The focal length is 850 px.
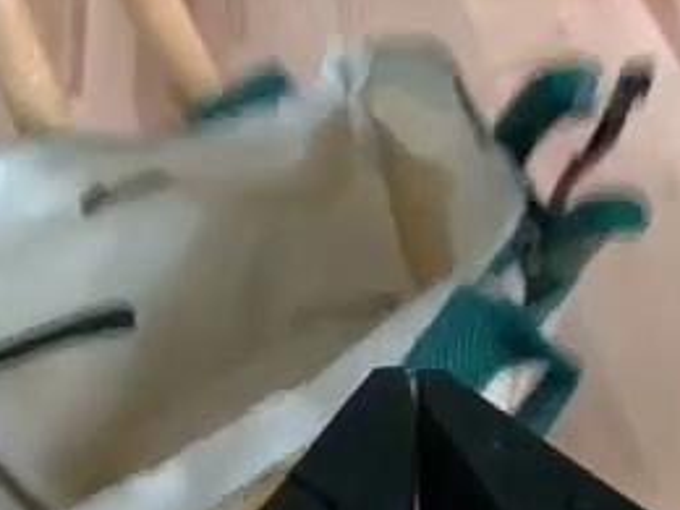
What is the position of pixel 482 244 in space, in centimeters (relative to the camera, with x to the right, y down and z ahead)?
(3.5, -0.3, 20.8)

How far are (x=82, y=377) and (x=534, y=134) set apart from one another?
0.16 m

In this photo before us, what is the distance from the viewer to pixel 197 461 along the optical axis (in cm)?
19.1

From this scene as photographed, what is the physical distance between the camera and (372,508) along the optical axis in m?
0.07

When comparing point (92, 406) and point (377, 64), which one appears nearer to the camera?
point (377, 64)

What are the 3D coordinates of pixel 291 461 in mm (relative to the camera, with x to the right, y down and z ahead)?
(-11, 46, 190)

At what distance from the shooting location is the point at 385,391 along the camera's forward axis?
96 millimetres

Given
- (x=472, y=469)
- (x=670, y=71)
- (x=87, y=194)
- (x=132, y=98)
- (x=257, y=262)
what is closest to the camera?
(x=472, y=469)

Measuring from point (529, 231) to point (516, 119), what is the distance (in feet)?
0.09

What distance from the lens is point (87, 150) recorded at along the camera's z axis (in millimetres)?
247

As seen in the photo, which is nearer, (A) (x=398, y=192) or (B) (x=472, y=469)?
(B) (x=472, y=469)

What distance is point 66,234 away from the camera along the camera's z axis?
0.834ft

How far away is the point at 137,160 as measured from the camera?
0.822 feet

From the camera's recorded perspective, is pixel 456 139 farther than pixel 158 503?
Yes

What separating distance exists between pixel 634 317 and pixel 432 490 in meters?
0.28

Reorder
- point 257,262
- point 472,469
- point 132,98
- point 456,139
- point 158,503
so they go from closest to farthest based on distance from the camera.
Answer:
point 472,469 < point 158,503 < point 456,139 < point 257,262 < point 132,98

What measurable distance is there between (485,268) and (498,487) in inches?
5.24

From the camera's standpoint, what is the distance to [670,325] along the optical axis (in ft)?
1.11

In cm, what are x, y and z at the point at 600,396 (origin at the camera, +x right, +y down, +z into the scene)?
(10.0, 5.4, 32.6)

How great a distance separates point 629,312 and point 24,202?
0.770ft

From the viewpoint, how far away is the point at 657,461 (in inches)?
12.09

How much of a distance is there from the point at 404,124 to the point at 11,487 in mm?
152

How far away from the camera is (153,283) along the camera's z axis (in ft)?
0.89
